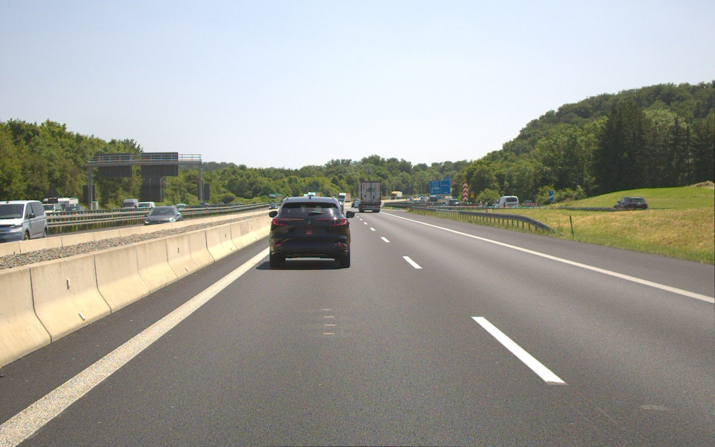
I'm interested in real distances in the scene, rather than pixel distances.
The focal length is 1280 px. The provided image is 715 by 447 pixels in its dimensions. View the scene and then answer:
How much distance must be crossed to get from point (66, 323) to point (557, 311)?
6789 mm

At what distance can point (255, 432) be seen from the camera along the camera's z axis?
27.4 feet

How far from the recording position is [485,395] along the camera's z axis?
996 cm

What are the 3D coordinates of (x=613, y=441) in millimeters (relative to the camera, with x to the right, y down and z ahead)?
(1640, 1405, 8112)

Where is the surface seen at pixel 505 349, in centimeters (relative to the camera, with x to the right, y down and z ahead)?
(154, 132, 1305)

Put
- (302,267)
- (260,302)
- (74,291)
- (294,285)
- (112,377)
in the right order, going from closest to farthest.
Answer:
(112,377) → (74,291) → (260,302) → (294,285) → (302,267)

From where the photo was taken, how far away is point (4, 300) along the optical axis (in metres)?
11.9

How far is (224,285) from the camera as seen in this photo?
22218mm

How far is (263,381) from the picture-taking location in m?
10.6

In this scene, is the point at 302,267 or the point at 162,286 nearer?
the point at 162,286

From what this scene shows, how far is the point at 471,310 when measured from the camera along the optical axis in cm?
1768

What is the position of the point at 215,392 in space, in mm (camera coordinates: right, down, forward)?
(-1104, 1367, 10095)

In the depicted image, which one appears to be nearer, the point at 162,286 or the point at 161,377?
the point at 161,377

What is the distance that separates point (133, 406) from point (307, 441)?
73.9 inches

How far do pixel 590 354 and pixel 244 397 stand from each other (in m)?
4.31

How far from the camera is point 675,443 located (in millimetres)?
8047

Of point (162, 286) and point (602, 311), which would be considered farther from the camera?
point (162, 286)

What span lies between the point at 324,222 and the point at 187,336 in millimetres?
12792

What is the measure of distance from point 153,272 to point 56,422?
12.0 m

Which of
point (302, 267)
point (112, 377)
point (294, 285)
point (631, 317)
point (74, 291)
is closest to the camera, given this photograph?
point (112, 377)

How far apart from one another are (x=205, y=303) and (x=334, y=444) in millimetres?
10823

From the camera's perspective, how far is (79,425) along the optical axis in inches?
341

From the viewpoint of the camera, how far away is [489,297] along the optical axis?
64.9 ft
